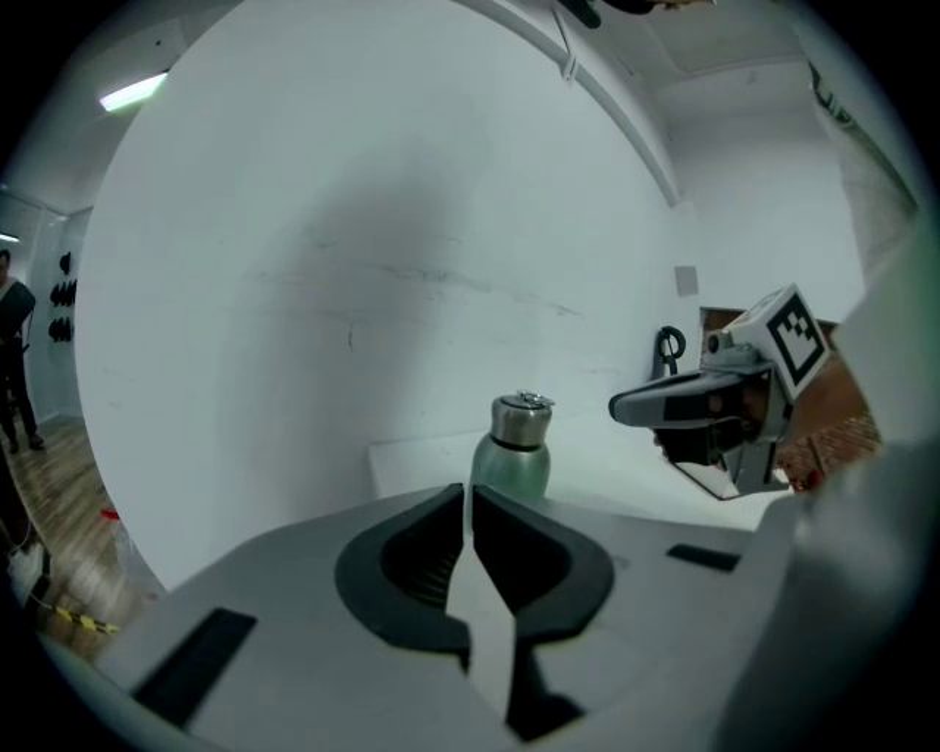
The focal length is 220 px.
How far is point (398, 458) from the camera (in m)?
0.319
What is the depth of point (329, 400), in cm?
29.7
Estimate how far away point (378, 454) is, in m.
0.320
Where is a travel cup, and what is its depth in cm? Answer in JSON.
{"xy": [508, 473], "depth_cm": 17.2}
